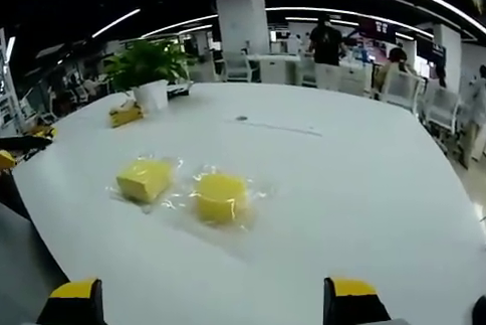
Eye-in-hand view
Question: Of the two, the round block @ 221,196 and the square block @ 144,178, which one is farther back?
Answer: the square block

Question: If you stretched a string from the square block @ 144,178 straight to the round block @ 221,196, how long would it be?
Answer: about 0.146m

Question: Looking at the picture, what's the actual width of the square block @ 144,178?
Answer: about 0.107m

